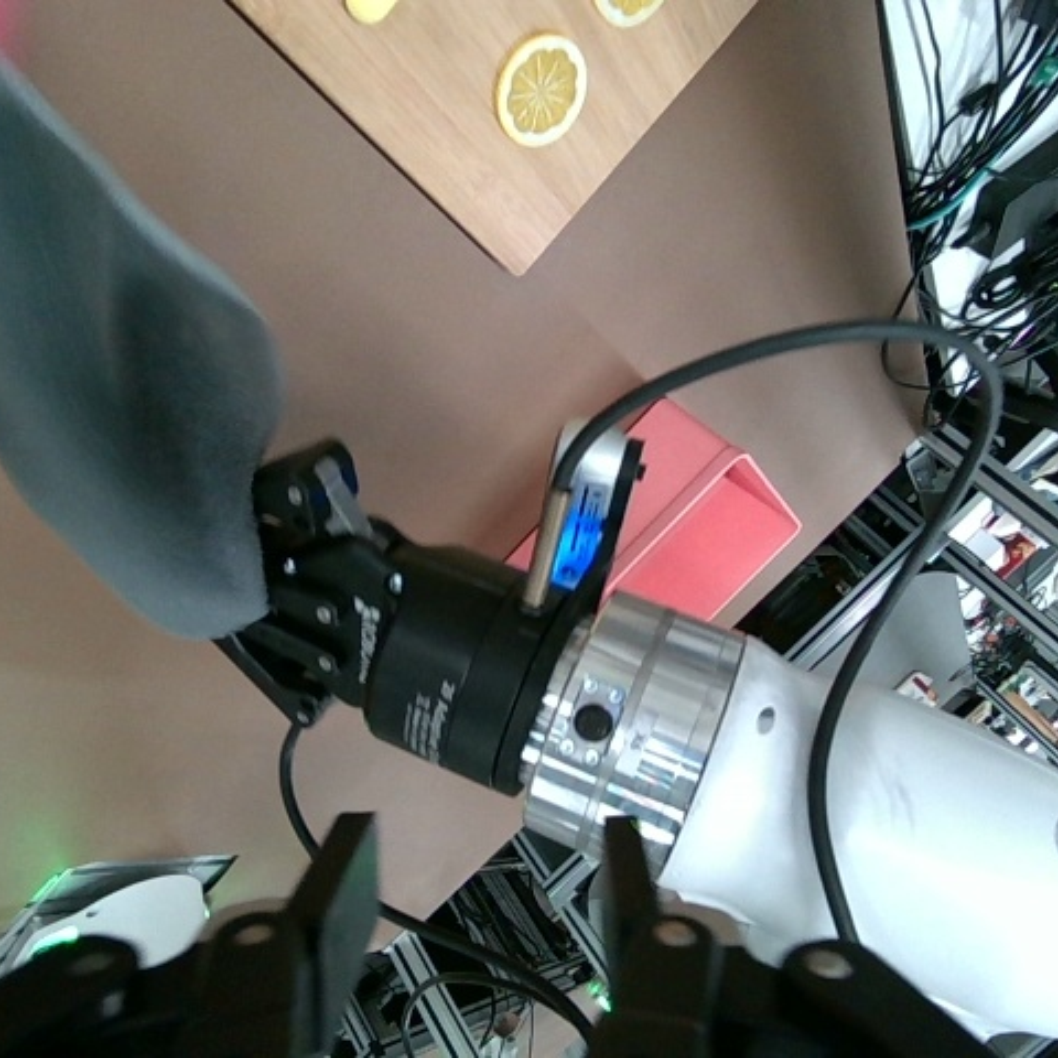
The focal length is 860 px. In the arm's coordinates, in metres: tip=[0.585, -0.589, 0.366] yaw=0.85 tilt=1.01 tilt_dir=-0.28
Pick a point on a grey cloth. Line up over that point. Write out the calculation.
Grey cloth: pixel (117, 364)
Spot straight below the gripper: (155, 341)
Gap right in the picture ≈ -0.012 m
Gap up in the picture ≈ -0.006 m
Picture right, in the arm's axes = (cos(yaw), sin(yaw)) = (cos(0.85), sin(0.85)) = (0.660, 0.751)
Picture up, in the arm's axes = (-sin(yaw), cos(yaw)) = (-0.751, 0.660)
Move = gap right × picture right + gap up × picture up = -0.012 × (0.660, 0.751) + (-0.006) × (-0.751, 0.660) = (-0.003, -0.013) m
Target = tip + move = (0.585, -0.589) + (-0.003, -0.013) = (0.582, -0.602) m
Distance to move = √((-0.003)² + (-0.013)²) = 0.013 m
Lined up already (within 0.02 m)? 0.013 < 0.02, so yes
